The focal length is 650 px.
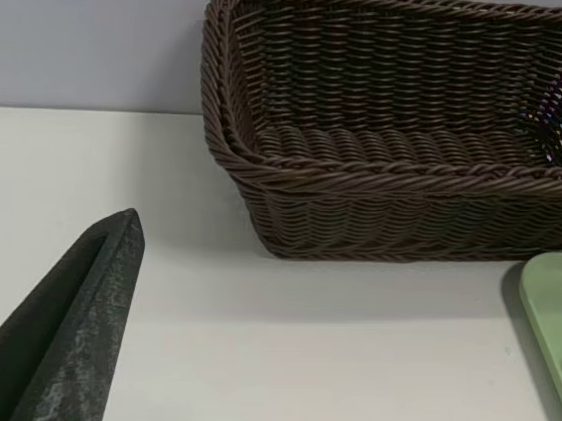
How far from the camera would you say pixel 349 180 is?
1.048 ft

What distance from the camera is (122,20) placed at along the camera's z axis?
18.63 inches

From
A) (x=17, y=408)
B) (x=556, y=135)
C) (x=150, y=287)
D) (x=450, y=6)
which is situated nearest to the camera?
(x=17, y=408)

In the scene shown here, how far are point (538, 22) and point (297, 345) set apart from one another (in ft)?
0.981

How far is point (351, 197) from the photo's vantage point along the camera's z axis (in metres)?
0.335

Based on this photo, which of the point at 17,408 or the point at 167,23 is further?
the point at 167,23

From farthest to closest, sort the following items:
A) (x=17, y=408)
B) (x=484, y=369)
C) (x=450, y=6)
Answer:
(x=450, y=6) > (x=484, y=369) > (x=17, y=408)

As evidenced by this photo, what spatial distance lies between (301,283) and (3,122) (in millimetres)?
265

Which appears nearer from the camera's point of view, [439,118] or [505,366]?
[505,366]

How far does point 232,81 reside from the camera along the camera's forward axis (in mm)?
415

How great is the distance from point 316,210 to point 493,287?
0.445 feet

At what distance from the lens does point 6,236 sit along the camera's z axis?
41.0 cm

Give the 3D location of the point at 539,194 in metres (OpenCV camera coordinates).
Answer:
(0.137, -0.009, 0.331)

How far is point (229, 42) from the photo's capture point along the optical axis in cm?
42.8

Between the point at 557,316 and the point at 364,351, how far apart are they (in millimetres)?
127

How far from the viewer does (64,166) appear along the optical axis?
46.6 centimetres

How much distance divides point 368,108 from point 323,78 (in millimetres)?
43

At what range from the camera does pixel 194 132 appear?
0.506 m

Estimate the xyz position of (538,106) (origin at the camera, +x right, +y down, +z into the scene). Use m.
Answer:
(0.206, -0.083, 0.505)

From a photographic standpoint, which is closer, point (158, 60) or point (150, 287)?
point (150, 287)

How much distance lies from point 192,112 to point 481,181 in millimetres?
271

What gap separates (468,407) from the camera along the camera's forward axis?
0.336 m

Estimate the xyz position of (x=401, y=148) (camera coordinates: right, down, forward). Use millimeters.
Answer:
(93, -47, 490)
